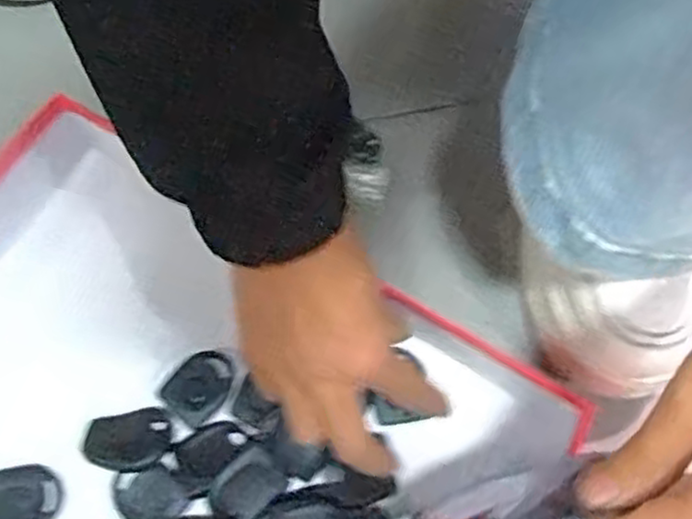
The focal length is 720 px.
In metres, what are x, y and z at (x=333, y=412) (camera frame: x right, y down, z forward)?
(-0.006, 0.068, 0.331)

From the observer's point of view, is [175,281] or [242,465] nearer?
[242,465]

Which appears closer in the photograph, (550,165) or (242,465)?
(550,165)

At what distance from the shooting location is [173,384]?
1.277 feet

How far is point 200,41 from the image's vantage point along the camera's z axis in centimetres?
26.5

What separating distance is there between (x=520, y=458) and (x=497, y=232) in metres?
0.126

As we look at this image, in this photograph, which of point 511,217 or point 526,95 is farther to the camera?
point 511,217

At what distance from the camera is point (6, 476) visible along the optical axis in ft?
1.215

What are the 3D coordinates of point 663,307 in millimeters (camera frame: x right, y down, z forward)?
(153, 22, 360)

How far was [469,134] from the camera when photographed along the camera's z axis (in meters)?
0.451

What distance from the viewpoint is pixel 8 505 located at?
0.368 m

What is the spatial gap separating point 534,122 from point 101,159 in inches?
10.21

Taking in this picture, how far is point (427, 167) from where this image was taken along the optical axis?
446 millimetres

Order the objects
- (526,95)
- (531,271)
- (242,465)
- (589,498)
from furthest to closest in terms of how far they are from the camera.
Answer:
(531,271), (242,465), (526,95), (589,498)

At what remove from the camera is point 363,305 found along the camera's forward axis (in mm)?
314

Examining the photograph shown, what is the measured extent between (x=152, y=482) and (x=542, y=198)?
0.785ft

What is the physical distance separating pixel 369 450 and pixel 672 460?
0.145 metres

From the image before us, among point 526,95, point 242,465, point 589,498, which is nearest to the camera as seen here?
point 589,498

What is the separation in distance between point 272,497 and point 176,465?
52 millimetres

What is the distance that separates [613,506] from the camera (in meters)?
0.256

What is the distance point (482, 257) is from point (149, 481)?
8.71 inches

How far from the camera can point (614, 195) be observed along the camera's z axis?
0.261m

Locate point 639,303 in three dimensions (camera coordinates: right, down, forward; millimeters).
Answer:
(142, 21, 359)
